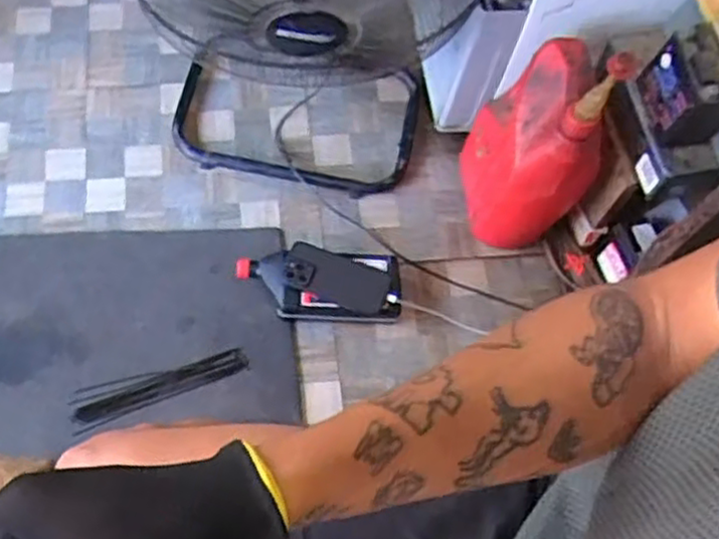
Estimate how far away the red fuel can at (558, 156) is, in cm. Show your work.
Endpoints: (571, 37), (501, 249)
Real size ≈ 32.5 cm
Size in the image = √((571 - 501)² + (249 - 37)²) = 223 px
Focal length ≈ 710 px
Depth = focal length · real size / size in the image = 710 · 32.5 / 223 = 103.5 cm
